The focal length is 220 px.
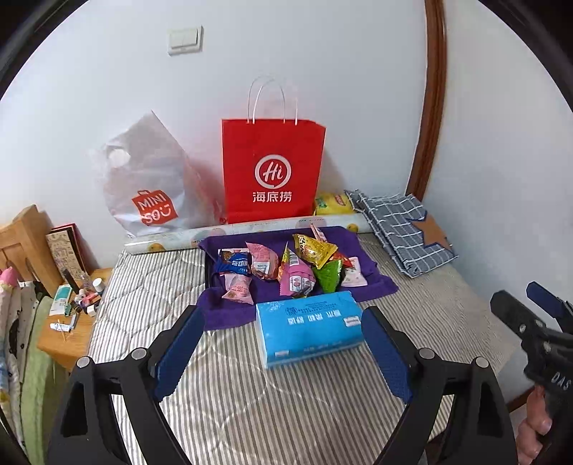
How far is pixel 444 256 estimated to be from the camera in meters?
0.498

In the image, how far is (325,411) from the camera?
0.771 feet

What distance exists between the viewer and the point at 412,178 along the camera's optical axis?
2.343 feet

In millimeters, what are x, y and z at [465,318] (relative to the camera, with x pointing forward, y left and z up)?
(354, -418, -160)

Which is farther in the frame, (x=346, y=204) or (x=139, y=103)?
(x=346, y=204)

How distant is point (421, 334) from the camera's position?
1.090 feet

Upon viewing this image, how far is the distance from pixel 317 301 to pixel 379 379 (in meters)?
0.163

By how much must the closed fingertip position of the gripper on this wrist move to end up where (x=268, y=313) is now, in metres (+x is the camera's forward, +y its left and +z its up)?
(0.169, 0.020, -0.055)

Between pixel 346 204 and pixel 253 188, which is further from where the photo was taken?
pixel 346 204

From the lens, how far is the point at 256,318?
31.7 centimetres

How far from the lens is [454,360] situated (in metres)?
0.279

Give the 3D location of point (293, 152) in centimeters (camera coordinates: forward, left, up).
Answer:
(46.2, -2.4, 21.5)

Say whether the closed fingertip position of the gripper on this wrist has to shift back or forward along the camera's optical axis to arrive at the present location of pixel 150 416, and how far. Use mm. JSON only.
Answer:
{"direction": "back", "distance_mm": 89}

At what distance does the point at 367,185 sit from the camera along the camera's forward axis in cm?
71.2

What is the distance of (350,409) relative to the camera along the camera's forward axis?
0.774 ft

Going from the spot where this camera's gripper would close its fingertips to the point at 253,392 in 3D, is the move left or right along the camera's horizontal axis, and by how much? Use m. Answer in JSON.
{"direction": "left", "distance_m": 0.040}

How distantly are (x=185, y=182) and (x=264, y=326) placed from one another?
1.100 ft

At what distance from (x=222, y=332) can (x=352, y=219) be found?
43.0 cm

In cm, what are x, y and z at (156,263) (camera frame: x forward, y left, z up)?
(43.8, 28.4, -3.4)

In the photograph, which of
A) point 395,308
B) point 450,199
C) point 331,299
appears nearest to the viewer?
point 331,299

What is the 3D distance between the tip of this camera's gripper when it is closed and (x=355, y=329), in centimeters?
20.3

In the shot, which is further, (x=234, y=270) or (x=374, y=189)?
(x=374, y=189)

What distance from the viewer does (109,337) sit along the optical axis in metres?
0.278

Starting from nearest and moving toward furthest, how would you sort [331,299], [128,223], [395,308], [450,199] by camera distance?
1. [331,299]
2. [395,308]
3. [128,223]
4. [450,199]

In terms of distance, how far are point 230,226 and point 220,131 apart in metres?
0.258

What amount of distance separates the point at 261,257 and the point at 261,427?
0.929ft

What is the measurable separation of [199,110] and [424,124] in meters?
0.739
